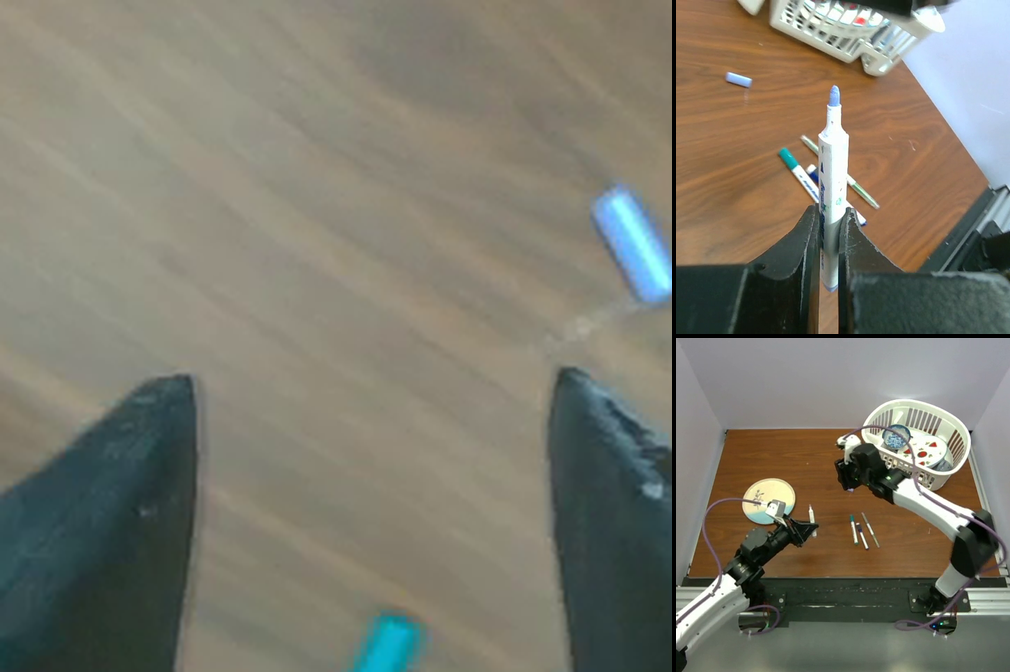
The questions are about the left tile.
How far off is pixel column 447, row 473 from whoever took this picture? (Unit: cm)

Around 35.4 centimetres

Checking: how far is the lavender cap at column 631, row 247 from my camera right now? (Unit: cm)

Around 34.7 centimetres

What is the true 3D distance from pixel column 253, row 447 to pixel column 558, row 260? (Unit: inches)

Around 3.9 inches

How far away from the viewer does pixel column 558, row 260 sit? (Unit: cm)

Around 35.7 centimetres

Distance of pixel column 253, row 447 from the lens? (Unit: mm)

Around 359 millimetres

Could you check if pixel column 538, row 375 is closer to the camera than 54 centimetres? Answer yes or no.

Yes

